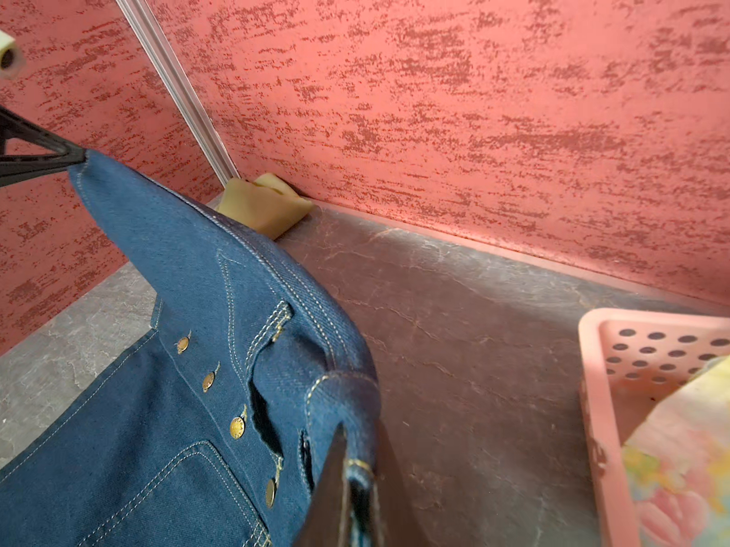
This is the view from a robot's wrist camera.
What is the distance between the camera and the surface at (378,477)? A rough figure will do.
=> 7cm
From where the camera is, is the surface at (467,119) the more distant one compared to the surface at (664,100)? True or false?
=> true
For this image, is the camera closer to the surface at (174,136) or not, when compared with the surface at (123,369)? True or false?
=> false
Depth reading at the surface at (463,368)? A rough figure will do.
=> 29cm
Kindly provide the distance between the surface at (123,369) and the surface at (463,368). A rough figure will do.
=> 40cm
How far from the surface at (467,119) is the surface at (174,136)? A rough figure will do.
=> 61cm
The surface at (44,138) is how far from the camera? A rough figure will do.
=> 28cm
